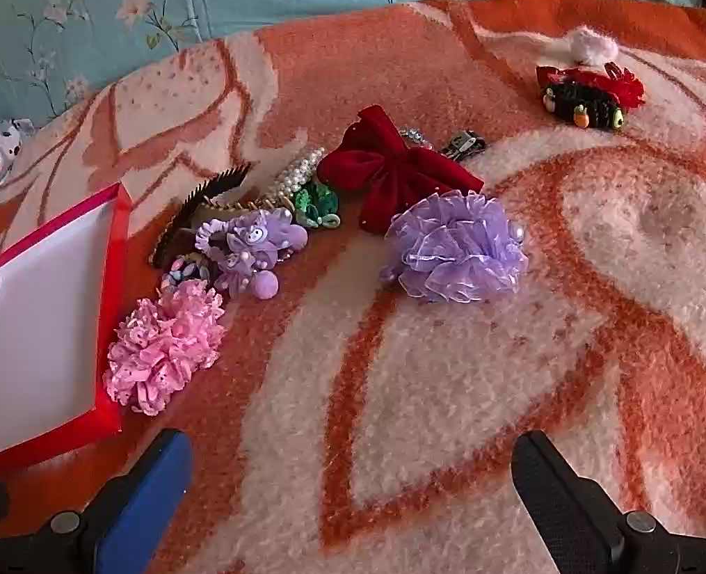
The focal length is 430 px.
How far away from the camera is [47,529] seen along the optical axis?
0.197ft

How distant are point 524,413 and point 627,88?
321 mm

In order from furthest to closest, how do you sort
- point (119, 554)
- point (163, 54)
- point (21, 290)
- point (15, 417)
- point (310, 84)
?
1. point (163, 54)
2. point (310, 84)
3. point (21, 290)
4. point (15, 417)
5. point (119, 554)

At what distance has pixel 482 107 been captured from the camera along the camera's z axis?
1.125 feet

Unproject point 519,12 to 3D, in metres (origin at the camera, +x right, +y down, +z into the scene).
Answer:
(0.221, -0.371, 0.459)

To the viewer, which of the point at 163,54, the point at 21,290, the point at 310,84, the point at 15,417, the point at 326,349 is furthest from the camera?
the point at 163,54

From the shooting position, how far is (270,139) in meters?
0.437

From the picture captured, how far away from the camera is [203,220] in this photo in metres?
0.343

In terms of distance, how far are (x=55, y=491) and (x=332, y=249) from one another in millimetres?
250

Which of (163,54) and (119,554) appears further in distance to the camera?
(163,54)

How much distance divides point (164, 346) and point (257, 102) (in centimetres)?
37.1

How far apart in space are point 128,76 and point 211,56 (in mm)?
152

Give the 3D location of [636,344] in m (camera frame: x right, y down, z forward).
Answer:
(0.126, 0.023, 0.160)

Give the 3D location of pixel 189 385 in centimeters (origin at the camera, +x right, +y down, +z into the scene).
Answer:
(-9.5, 5.6, 23.2)

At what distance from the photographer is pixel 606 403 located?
14.8 cm

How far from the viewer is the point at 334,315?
231 mm

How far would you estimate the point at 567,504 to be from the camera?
2.89 inches

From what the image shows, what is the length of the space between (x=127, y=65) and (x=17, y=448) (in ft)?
1.937

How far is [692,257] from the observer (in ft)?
0.618

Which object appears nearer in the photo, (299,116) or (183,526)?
(183,526)

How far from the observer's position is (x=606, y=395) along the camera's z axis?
0.149 metres

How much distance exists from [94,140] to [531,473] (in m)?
0.662

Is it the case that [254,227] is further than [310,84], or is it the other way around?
[310,84]
